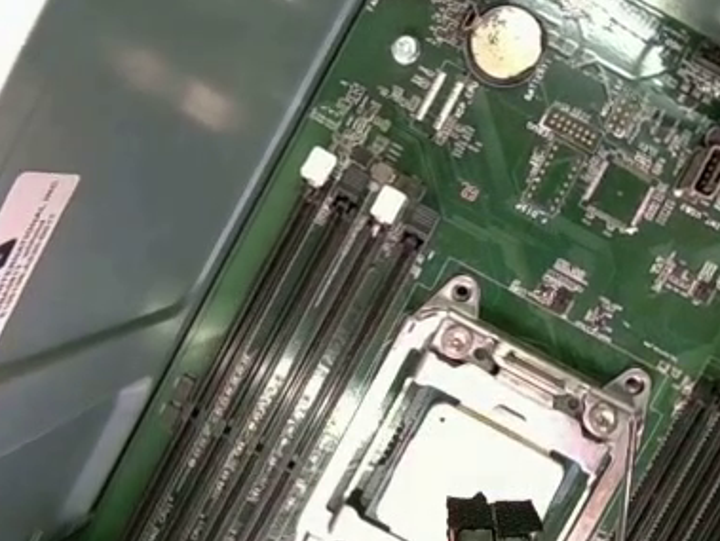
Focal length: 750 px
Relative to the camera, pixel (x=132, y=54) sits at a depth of 4.3 in.
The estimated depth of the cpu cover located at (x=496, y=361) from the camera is 8.2 in.
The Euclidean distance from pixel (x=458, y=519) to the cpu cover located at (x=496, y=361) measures 2.9 in.
